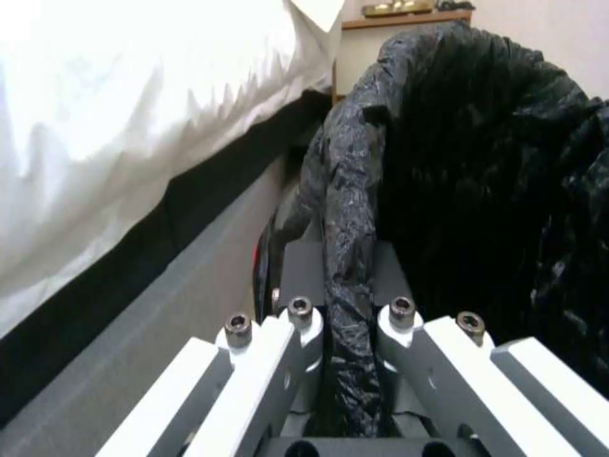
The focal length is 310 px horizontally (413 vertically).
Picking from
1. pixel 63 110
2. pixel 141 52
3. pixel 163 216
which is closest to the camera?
pixel 63 110

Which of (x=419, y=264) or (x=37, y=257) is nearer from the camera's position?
(x=419, y=264)

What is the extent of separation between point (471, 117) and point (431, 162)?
27mm

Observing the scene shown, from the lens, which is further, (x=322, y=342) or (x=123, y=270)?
(x=123, y=270)

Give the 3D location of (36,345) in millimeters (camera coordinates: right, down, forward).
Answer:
(-286, 91, 328)

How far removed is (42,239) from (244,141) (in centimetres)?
44.0

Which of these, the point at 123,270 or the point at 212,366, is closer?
the point at 212,366

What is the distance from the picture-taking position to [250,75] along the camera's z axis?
0.574 meters

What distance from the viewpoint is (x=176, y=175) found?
1.617 ft

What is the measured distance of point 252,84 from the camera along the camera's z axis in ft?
1.920

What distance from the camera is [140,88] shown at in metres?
0.354

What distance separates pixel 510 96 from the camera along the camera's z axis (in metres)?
0.169

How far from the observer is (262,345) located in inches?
3.10

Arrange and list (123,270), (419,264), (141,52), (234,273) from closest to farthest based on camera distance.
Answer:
1. (419,264)
2. (141,52)
3. (123,270)
4. (234,273)

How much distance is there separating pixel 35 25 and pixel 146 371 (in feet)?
1.112

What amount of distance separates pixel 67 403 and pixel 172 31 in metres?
0.362

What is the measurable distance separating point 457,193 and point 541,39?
1.198 metres

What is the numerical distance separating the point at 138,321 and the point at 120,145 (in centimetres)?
19.8

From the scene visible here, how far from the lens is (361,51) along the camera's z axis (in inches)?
37.23

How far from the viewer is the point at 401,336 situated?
8.8 cm

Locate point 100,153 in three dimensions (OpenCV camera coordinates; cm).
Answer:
(-20.8, -5.9, 31.3)

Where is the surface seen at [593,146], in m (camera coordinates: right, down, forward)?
(0.164, -0.036, 0.176)

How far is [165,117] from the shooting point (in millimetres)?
386
